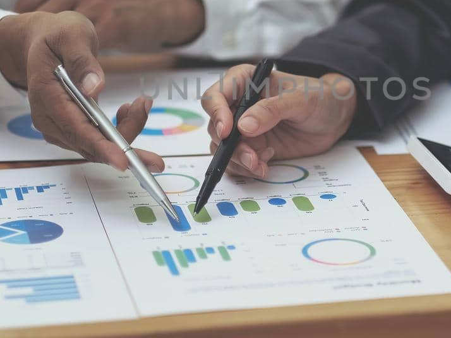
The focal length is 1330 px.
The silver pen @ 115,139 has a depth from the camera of 35.4 in.
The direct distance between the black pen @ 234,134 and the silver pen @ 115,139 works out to 3.3 in.
